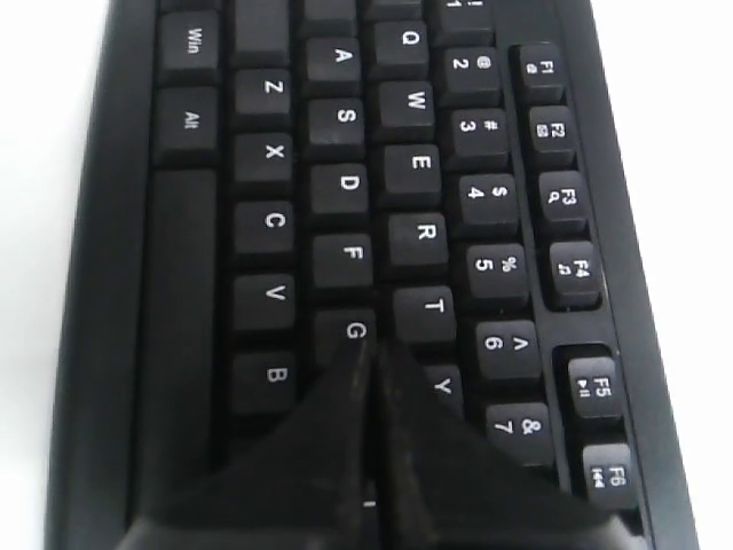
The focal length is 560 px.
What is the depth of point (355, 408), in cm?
8.6
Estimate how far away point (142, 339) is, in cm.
13.3
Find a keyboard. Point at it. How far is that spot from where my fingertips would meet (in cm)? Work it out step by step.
Where the fingertips would meet: pixel (373, 410), depth: about 12.0 cm
Keyboard: pixel (316, 174), depth: about 14.4 cm
Ahead = object depth - fingertip depth = 14.4 - 12.0 = 2.4 cm
Right of the fingertips: about -1.4 cm
Down from the fingertips: about -5.3 cm
Straight-line distance = sqrt(ahead^2 + right^2 + down^2) = sqrt(2.4^2 + (-1.4)^2 + (-5.3)^2) = 6.0 cm
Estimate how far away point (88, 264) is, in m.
0.141
